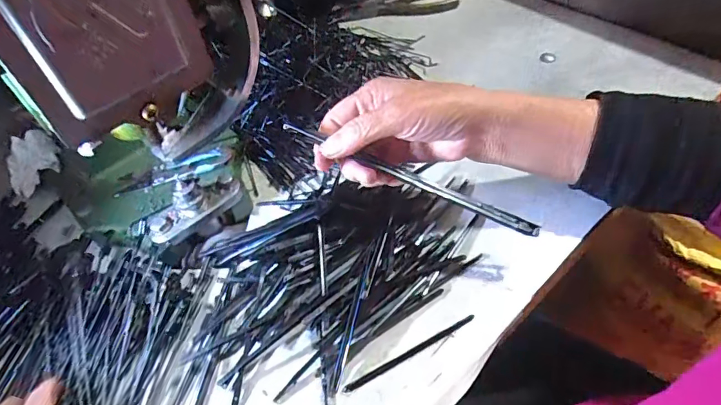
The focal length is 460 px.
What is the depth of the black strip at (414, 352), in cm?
30.3
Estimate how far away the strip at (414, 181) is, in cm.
31.5
